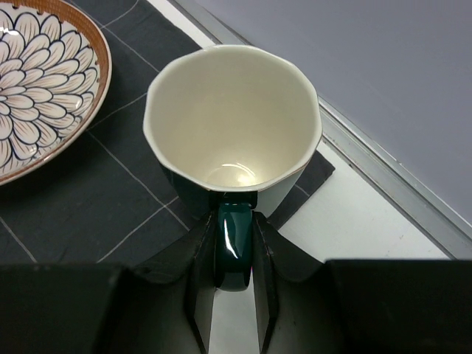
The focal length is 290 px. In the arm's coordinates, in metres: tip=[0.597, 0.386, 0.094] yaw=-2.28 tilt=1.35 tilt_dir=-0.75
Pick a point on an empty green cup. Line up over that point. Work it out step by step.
Empty green cup: at (232, 125)
Spot straight below the gripper: (233, 216)
Gap right in the image ≈ -0.001 m
Gap up in the image ≈ 0.058 m
Image right, in the arm's axes = (cos(yaw), sin(yaw)) = (cos(-2.28), sin(-2.28)) = (-0.651, -0.759)
Image up, in the arm's axes = (-sin(yaw), cos(yaw)) = (0.759, -0.651)
Move = gap right * image right + gap up * image up = -0.001 * (-0.651, -0.759) + 0.058 * (0.759, -0.651) = (0.045, -0.037) m
Target = tip + move = (0.597, 0.386) + (0.045, -0.037) = (0.642, 0.349) m
Distance to move = sqrt(0.045^2 + (-0.037)^2) = 0.058 m
Lined up before moving (within 0.02 m)? 0.058 >= 0.02, so no
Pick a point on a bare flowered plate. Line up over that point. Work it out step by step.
Bare flowered plate: at (37, 88)
Spot straight below the gripper: (233, 216)
Gap right in the image ≈ -0.162 m
Gap up in the image ≈ 0.131 m
Image right, in the arm's axes = (cos(yaw), sin(yaw)) = (cos(-2.28), sin(-2.28)) = (-0.651, -0.759)
Image up, in the arm's axes = (-sin(yaw), cos(yaw)) = (0.759, -0.651)
Move = gap right * image right + gap up * image up = -0.162 * (-0.651, -0.759) + 0.131 * (0.759, -0.651) = (0.205, 0.038) m
Target = tip + move = (0.597, 0.386) + (0.205, 0.038) = (0.802, 0.424) m
Distance to move = sqrt(0.205^2 + 0.038^2) = 0.208 m
Lined up before moving (within 0.02 m)? 0.208 >= 0.02, so no
